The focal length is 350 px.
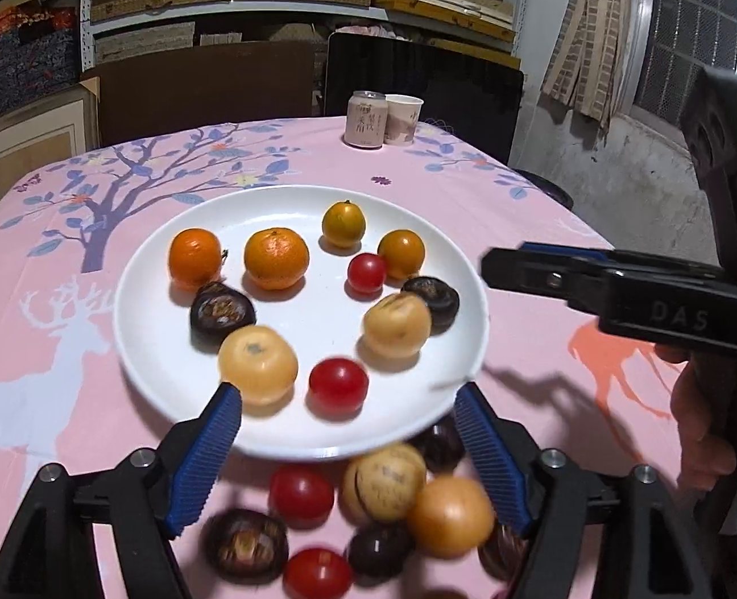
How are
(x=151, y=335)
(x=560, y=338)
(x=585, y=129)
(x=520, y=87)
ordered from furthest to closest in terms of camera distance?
1. (x=520, y=87)
2. (x=585, y=129)
3. (x=560, y=338)
4. (x=151, y=335)

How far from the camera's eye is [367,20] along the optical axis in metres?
1.104

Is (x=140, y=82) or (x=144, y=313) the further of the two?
(x=140, y=82)

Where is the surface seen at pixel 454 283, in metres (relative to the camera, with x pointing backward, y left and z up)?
(-0.266, -0.066, 0.013)

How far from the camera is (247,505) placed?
146 mm

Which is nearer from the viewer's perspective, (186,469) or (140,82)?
(186,469)

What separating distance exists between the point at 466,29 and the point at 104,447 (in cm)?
178.7

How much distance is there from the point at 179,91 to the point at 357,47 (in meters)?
0.675

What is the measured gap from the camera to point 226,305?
204 millimetres

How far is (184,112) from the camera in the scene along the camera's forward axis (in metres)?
1.017

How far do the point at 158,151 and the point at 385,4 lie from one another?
119.2 centimetres

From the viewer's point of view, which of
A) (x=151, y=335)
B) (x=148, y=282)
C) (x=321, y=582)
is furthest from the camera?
(x=148, y=282)

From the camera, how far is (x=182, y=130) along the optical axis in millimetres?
1050

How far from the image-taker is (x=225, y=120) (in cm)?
110.8

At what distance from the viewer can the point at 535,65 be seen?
4.379 ft

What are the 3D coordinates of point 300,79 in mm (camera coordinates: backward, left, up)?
(-1133, 249, 845)

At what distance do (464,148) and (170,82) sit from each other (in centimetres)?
106.3

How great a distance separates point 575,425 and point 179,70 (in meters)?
1.414

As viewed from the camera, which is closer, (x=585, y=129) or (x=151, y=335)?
(x=151, y=335)

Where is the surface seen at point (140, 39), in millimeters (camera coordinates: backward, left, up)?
(-796, 810, 953)

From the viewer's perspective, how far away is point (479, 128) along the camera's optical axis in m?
1.485

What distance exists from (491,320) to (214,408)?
9.27 inches

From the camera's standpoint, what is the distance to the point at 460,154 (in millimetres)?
574
